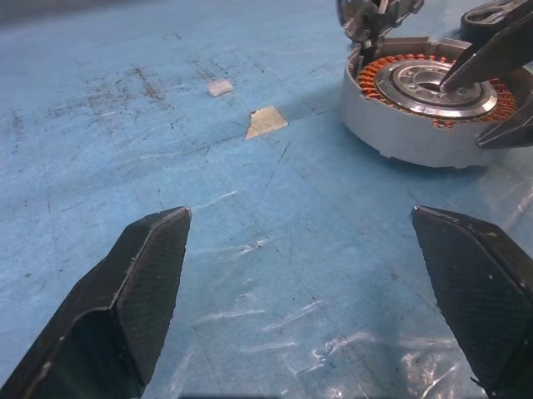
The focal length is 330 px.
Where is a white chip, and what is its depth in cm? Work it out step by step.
Location: (219, 86)
Opposite edges: (208, 91), (229, 82)
Apparent size = sqrt((229 - 208)^2 + (91 - 82)^2) = 23 px
Physical size: about 1.6 cm
Distance = focal length * physical size / apparent size = 330 * 1.6 / 23 = 23.0 cm
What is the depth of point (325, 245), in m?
0.133
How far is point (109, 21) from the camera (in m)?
0.333
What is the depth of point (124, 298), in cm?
6.2
